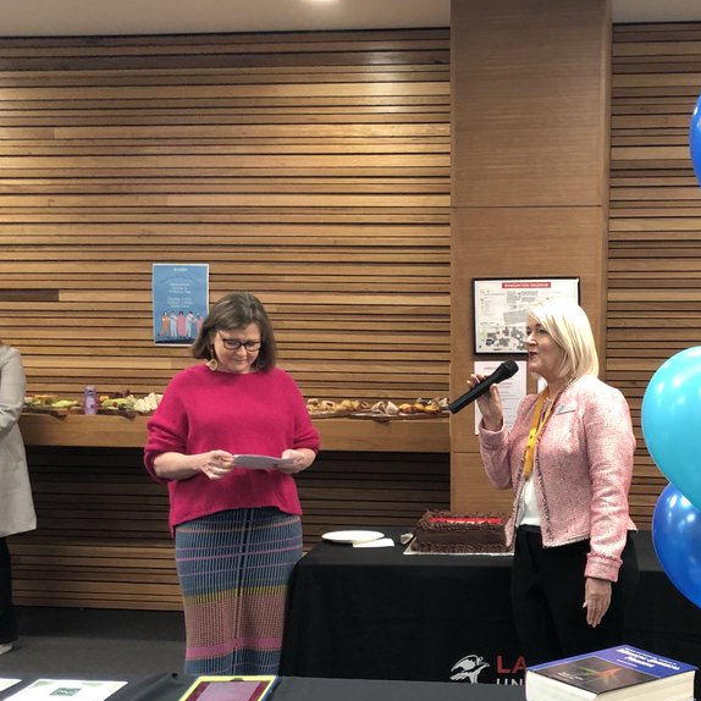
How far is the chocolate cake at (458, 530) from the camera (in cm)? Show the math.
Edges: (413, 535), (506, 535)
Real span ≈ 36.2 cm
Span in the image = 506 − 413 = 93 px
Focal length ≈ 1010 px
Distance = focal length × real span ÷ span in the image = 1010 × 36.2 ÷ 93 = 393.1 cm
